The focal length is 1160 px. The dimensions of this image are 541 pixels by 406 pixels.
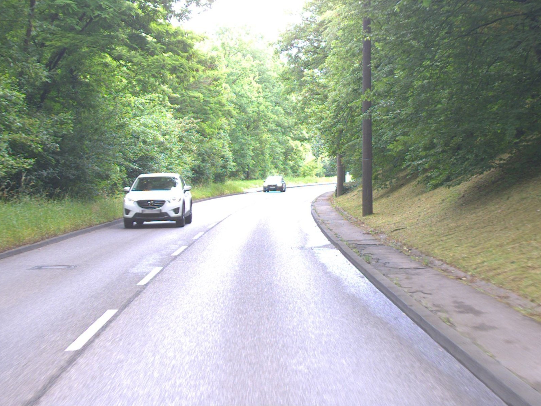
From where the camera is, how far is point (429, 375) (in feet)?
29.9

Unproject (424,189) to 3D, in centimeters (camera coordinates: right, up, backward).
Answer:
(511, 43, -3840)

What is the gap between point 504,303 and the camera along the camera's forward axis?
12.6m

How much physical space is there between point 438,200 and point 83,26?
49.1 ft

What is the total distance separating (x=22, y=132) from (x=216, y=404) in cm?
2488

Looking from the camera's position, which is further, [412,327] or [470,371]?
[412,327]

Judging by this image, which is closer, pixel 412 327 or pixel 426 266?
pixel 412 327

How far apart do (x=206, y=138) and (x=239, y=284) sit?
6136 cm

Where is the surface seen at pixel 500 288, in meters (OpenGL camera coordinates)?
(2.80, -1.03, -14.11)

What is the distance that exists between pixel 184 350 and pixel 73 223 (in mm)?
19581

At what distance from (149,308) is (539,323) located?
4.78 m

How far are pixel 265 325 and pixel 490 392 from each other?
4000 mm

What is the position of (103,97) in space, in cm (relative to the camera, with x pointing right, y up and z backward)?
(-596, 375, -4136)

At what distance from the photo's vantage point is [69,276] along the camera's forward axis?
18039mm

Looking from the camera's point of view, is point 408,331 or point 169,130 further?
point 169,130

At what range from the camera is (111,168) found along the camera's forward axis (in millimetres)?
40427

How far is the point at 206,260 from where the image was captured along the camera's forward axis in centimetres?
2115

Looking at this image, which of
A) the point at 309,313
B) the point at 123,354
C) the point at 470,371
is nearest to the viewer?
the point at 470,371

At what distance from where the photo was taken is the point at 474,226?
2295 cm

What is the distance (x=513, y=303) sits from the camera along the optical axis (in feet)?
41.1

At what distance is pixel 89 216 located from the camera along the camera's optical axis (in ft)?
105

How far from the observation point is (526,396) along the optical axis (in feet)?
25.3

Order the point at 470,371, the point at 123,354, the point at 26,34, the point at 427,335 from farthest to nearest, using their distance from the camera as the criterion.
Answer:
1. the point at 26,34
2. the point at 427,335
3. the point at 123,354
4. the point at 470,371
